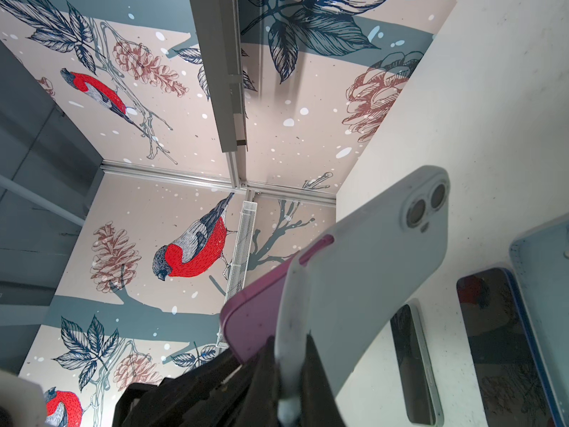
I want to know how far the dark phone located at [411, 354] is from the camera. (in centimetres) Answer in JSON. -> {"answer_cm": 37.3}
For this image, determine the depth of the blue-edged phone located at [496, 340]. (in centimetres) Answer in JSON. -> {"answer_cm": 24.7}
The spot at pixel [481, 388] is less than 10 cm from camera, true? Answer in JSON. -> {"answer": false}
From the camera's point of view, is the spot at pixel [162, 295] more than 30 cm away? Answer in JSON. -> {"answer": true}
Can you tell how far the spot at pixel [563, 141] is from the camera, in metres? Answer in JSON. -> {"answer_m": 0.212}
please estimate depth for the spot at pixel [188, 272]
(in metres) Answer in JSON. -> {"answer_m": 0.883}
